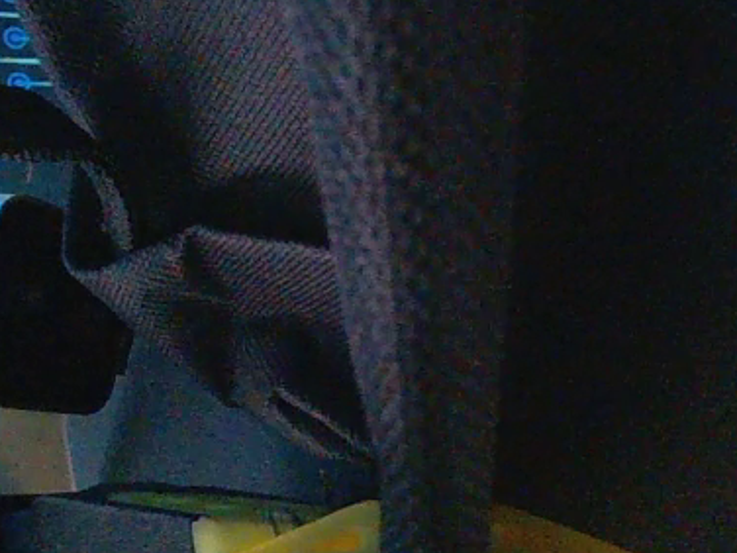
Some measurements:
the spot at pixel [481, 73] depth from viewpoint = 1.9 inches
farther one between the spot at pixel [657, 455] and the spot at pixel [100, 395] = the spot at pixel [100, 395]
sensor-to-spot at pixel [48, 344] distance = 6.8 inches
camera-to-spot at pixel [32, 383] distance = 6.7 inches
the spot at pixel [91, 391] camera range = 7.2 inches
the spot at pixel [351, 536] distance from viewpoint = 3.2 inches
